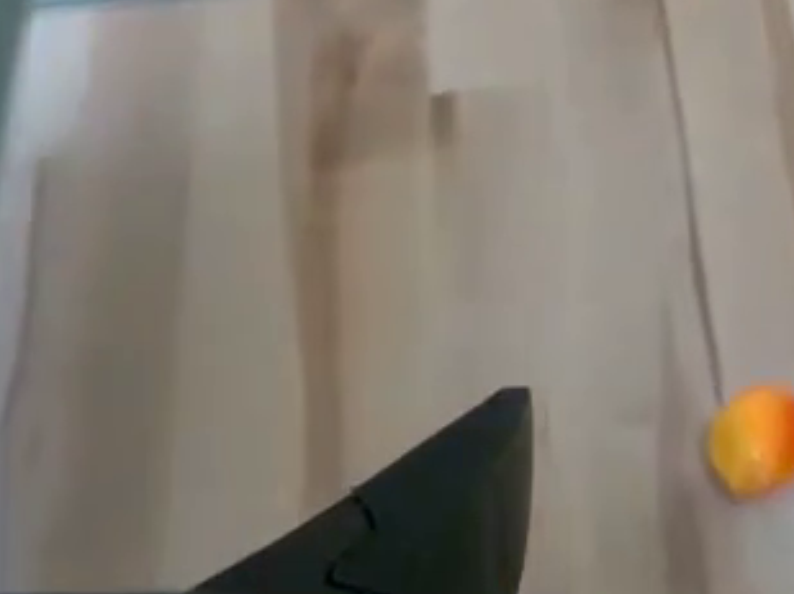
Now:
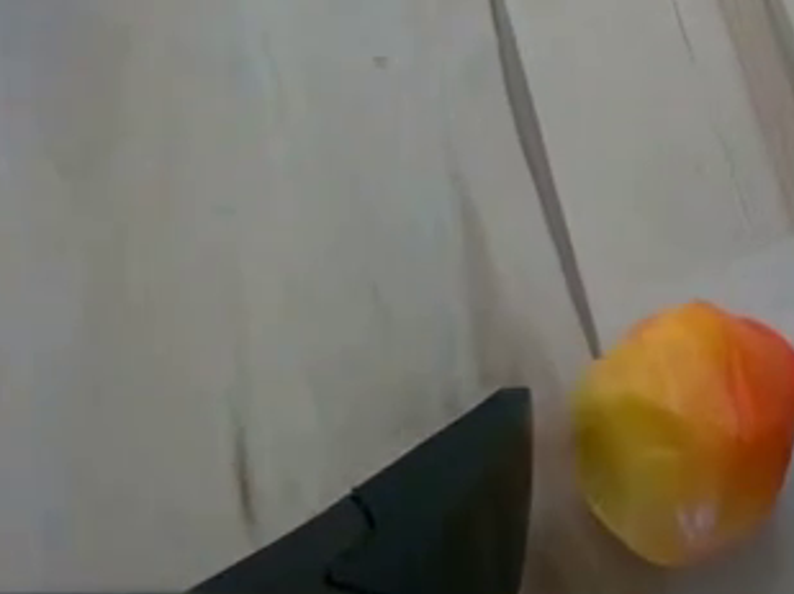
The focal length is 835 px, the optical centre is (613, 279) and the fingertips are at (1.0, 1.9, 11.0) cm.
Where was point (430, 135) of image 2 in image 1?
[651, 280]
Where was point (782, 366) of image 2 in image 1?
out of view
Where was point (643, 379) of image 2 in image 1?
[741, 418]
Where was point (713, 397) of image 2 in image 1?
[772, 430]
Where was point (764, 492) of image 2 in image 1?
[791, 472]
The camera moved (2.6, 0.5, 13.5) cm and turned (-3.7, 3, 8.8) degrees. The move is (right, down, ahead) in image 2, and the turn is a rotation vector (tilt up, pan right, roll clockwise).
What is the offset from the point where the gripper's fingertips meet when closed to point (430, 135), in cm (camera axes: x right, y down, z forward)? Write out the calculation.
Match in image 1: (651, 280)
Lens distortion: small
With the camera's turn undone = (651, 280) rotated by (3.7, -3, -8.8) degrees = (603, 224)
Parallax in x = 603 - 430 = 173 px
Pixels from centre = 603 - 613 = -10 px
Depth = (focal length * move right - pixels from centre * move ahead) / parallax = (835 * 2.6 - (-10) * 13.5) / 173 = (2171 - (-135)) / 173 = 2306 / 173 = 13.3 cm
Right of the camera = (x - centre x) * depth / focal length = (430 - 613) * 13.3 / 835 = -2.9 cm
Down from the camera = (y - centre y) * depth / focal length = (135 - 279) * 13.3 / 835 = -2.3 cm
Offset = (right, down, depth) - fingertips = (-2.9, -2.3, 13.3) - (1.0, 1.9, 11.0) = (-3.9, -4.2, 2.3) cm
Is that point where the fingertips would close? no
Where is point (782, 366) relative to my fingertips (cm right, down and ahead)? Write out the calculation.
Match in image 1: out of view, so can't triangulate
Depth by eye ≈ 10.4 cm
Right of the camera = (x - centre x) * depth / focal length = (782 - 613) * 10.4 / 835 = 2.1 cm
Down from the camera = (y - centre y) * depth / focal length = (366 - 279) * 10.4 / 835 = 1.1 cm
Offset = (right, down, depth) - fingertips = (2.1, 1.1, 10.4) - (1.0, 1.9, 11.0) = (1.1, -0.8, -0.6) cm
Is that point where the fingertips would close? yes
